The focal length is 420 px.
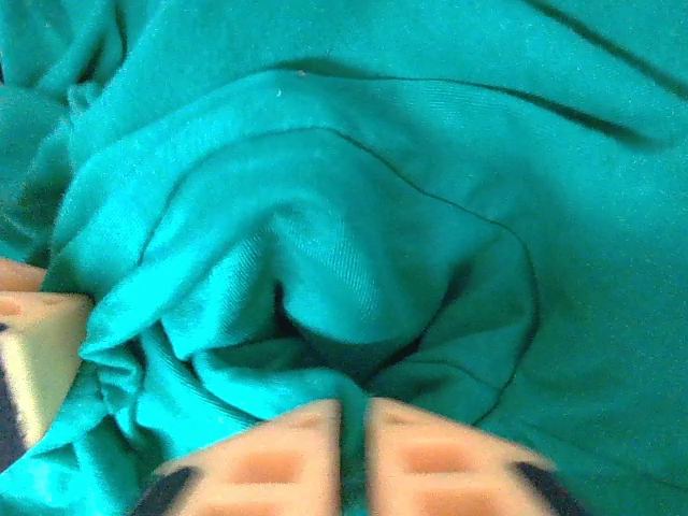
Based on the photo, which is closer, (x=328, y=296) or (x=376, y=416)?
(x=376, y=416)

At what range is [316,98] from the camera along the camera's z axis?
109mm

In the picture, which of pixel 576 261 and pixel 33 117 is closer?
pixel 576 261

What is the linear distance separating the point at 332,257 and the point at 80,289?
79mm

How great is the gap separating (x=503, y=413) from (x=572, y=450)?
20mm

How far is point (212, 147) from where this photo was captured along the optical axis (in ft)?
0.367

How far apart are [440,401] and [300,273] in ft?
0.162

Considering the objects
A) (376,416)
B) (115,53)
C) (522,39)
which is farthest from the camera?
(115,53)

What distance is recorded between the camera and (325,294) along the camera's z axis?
10.8 cm

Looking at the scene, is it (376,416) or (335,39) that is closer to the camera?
(376,416)

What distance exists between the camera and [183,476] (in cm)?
6.1

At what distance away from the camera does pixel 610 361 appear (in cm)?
11.2

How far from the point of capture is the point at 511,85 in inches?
4.31

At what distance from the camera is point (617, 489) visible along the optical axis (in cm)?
10.8

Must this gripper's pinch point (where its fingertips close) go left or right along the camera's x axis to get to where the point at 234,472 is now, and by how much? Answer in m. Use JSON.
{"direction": "left", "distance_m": 0.018}

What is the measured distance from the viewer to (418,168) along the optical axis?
4.51 inches

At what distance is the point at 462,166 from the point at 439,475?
8.0 centimetres

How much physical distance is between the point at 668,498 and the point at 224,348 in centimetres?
12.0

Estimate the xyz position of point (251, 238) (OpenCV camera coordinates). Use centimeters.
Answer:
(-2.4, -0.5, 10.6)

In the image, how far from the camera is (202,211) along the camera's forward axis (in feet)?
0.357

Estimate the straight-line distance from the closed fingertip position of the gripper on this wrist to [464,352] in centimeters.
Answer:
3.7

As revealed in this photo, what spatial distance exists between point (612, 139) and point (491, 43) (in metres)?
0.039

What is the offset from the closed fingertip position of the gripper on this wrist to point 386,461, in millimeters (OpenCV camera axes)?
(5, -4, -29)

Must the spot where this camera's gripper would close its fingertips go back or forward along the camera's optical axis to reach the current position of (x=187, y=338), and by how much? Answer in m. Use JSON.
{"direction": "forward", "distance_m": 0.019}

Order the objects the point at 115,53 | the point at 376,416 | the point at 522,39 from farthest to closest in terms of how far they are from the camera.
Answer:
1. the point at 115,53
2. the point at 522,39
3. the point at 376,416

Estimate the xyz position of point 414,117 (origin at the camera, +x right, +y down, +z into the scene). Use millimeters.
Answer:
(18, -38, 114)

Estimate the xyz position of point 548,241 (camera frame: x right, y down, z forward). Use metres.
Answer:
(0.055, -0.004, 0.115)
